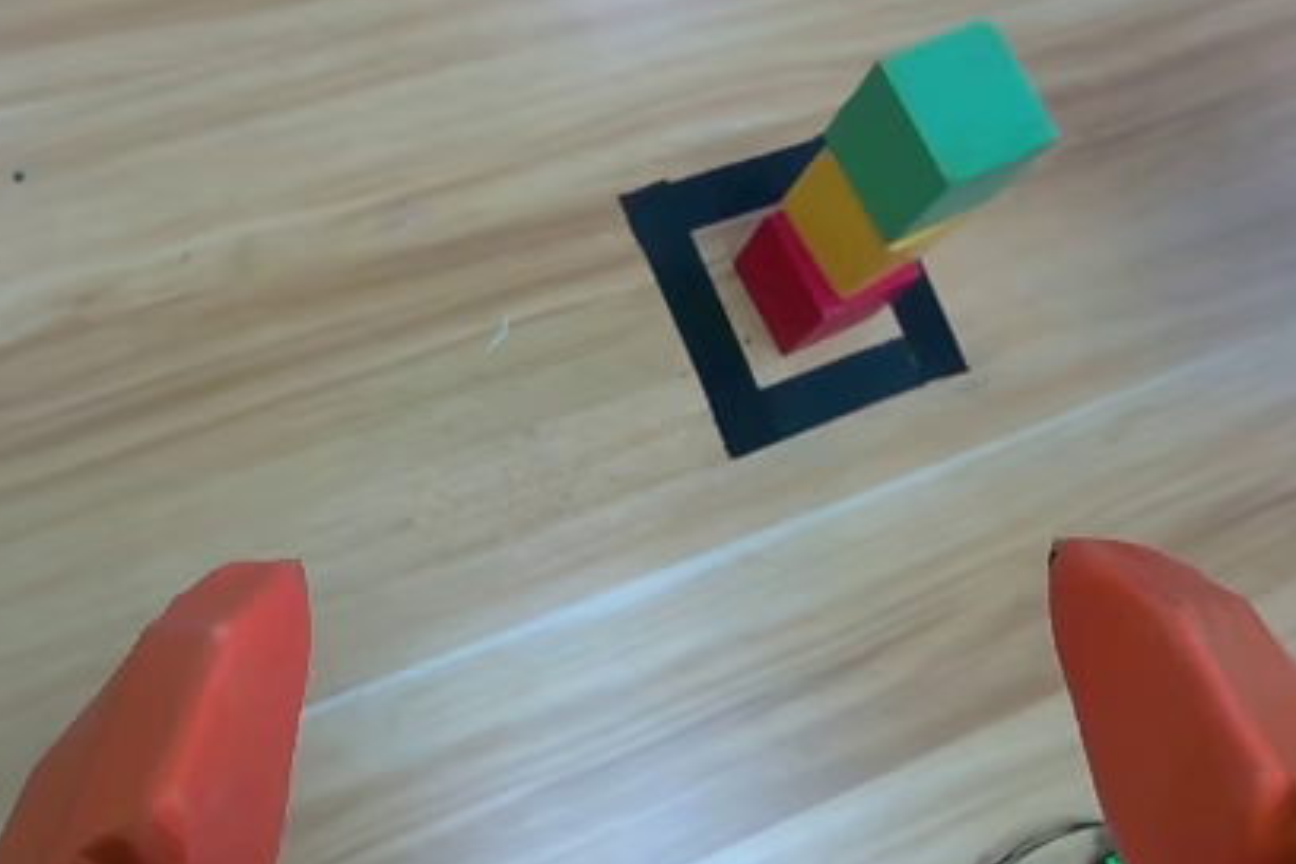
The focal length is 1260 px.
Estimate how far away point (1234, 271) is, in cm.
50.0
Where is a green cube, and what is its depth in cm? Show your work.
Location: (945, 122)
Opposite edges: (846, 174), (1030, 82)
Apparent size = sqrt((1030 - 846)^2 + (174 - 82)^2) = 206 px
Physical size: about 5.6 cm
Depth = focal length * physical size / apparent size = 1260 * 5.6 / 206 = 34.3 cm
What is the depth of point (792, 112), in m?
0.471
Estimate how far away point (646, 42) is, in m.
0.463
